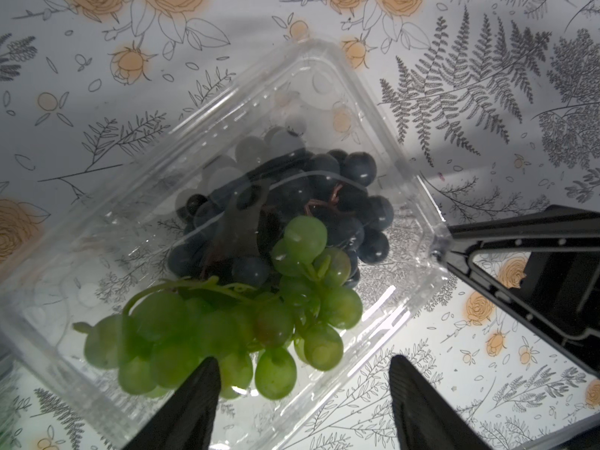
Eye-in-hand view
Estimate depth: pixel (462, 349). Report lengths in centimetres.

21.5 centimetres

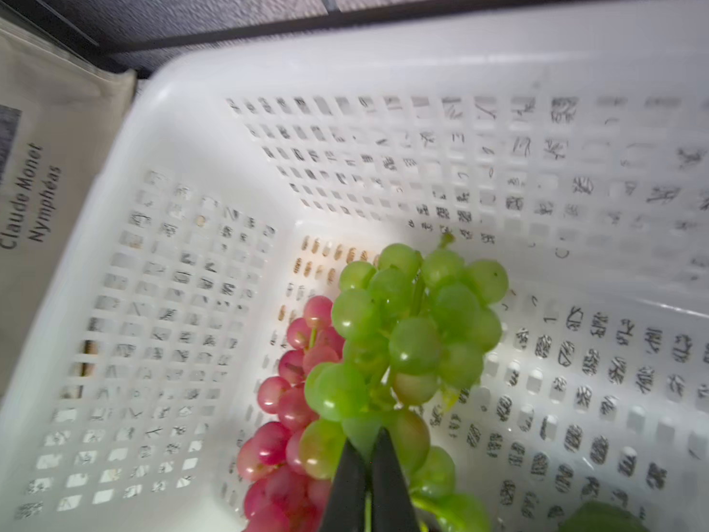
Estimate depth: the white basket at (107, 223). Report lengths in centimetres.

15.6 centimetres

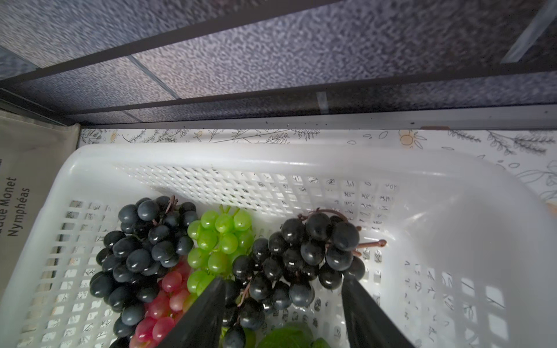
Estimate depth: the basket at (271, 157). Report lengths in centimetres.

12.2 centimetres

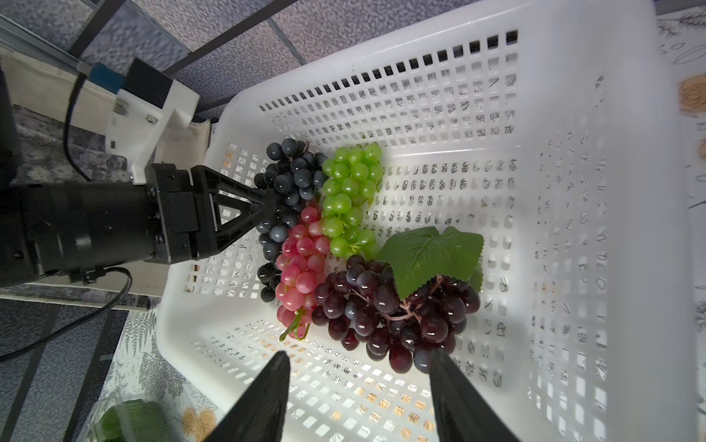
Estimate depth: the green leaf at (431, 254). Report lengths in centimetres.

16.8 centimetres

